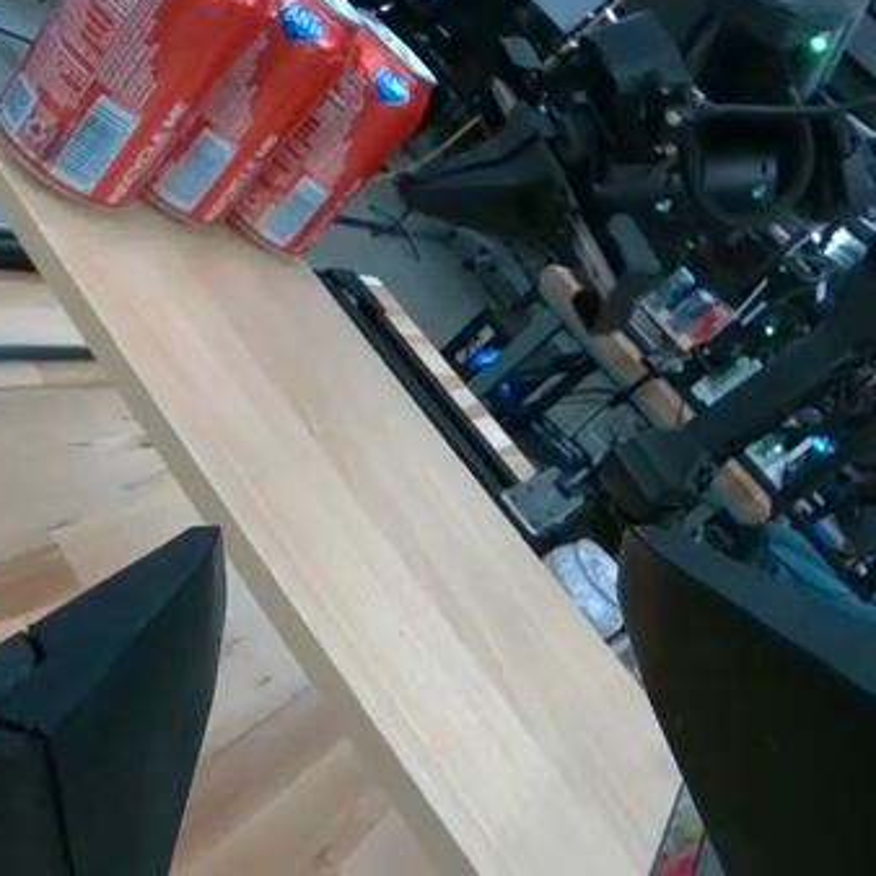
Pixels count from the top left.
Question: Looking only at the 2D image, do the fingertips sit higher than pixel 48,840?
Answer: yes

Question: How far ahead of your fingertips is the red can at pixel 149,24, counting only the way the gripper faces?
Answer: 8.7 inches

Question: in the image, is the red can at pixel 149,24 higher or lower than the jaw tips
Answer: higher

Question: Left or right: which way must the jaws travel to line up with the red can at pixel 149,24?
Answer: left

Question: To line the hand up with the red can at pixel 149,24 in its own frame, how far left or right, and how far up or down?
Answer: left by 3.1 inches / up by 3.3 inches

